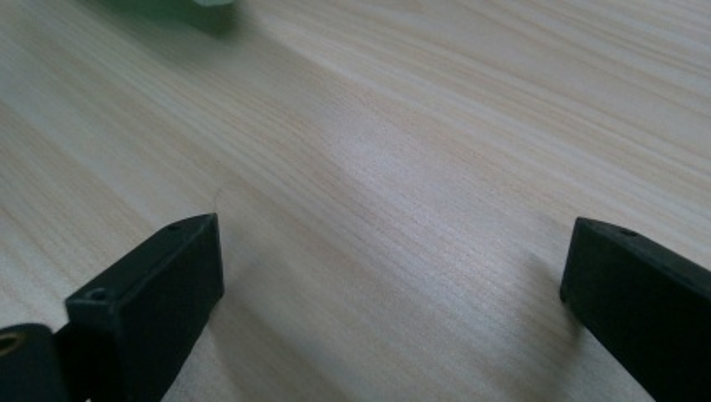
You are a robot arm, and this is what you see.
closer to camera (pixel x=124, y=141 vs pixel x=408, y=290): pixel x=408, y=290
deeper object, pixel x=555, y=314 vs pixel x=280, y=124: pixel x=280, y=124
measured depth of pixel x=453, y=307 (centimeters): 9.6
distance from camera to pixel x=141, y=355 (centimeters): 5.5
